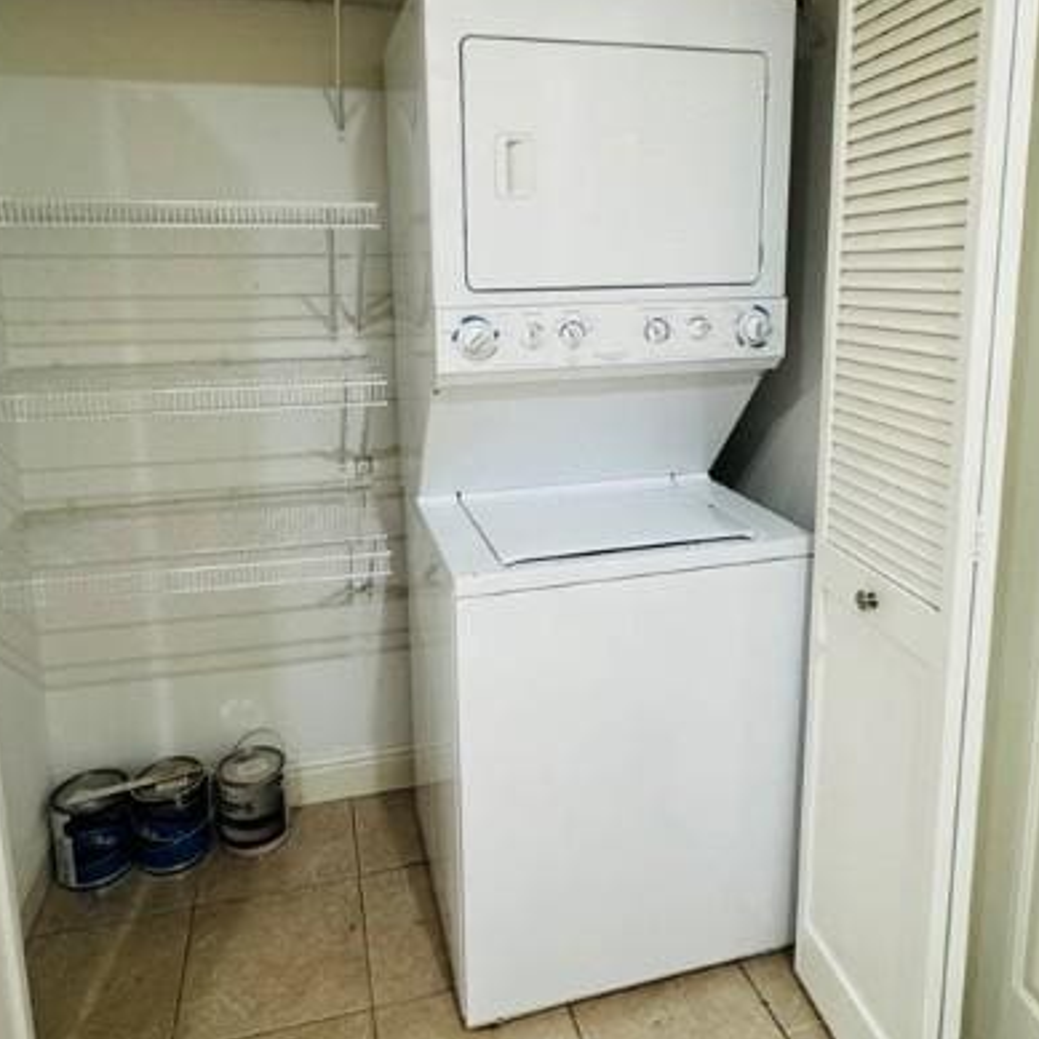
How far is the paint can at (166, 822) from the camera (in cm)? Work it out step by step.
Opposite edges: (170, 756), (170, 875)
Physical span ≈ 32.6 cm
Span in pixels = 875 - 756 = 119 px
Focal length ≈ 840 px
Distance = focal length * physical span / span in pixels = 840 * 32.6 / 119 = 230.1 cm
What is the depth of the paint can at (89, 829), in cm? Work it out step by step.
Opposite edges: (89, 769), (89, 891)
Physical span ≈ 32.6 cm
Span in pixels = 891 - 769 = 122 px
Distance = focal length * physical span / span in pixels = 840 * 32.6 / 122 = 224.5 cm
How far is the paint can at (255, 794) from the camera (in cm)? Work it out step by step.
Opposite edges: (247, 737), (254, 854)
Physical span ≈ 32.9 cm
Span in pixels = sqrt((254 - 247)^2 + (854 - 737)^2) = 117 px
Distance = focal length * physical span / span in pixels = 840 * 32.9 / 117 = 236.2 cm
